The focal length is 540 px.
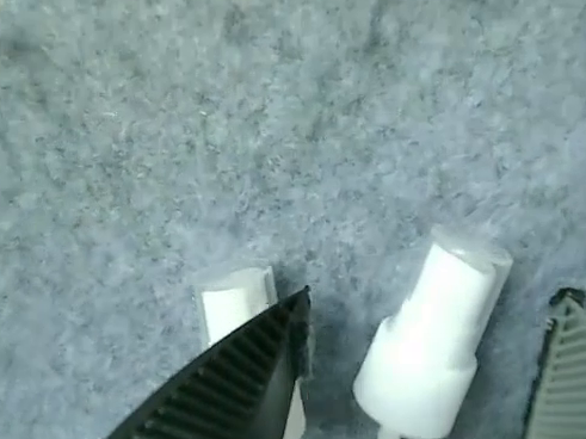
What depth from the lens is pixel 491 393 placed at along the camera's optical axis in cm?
12.4

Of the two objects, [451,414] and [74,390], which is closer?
[451,414]

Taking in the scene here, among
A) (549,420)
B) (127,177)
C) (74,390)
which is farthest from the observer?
(74,390)

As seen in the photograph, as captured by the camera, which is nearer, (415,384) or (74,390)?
(415,384)

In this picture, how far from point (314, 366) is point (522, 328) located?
50 mm

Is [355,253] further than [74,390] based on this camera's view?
No

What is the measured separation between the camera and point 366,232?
4.73 inches

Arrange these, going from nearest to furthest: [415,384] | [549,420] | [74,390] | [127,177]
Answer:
[549,420]
[415,384]
[127,177]
[74,390]

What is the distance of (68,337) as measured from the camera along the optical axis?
0.146 meters

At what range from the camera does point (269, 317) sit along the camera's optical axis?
11.4cm

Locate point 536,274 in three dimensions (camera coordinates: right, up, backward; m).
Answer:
(0.053, -0.012, -0.114)

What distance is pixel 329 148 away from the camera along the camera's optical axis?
0.383ft

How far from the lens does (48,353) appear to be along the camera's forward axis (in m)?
0.149

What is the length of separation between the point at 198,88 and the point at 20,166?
0.050 m

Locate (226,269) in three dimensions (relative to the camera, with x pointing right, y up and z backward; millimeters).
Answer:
(-16, -12, -130)

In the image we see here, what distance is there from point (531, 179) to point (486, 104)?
18mm

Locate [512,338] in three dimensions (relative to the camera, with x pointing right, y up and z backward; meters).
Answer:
(0.050, -0.027, -0.120)

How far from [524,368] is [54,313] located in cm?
11.8

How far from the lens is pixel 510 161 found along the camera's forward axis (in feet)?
0.358

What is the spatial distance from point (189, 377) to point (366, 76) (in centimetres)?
6.9

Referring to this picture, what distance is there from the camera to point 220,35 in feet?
0.379

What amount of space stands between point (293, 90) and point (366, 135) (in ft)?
0.060

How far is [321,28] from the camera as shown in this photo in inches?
4.34
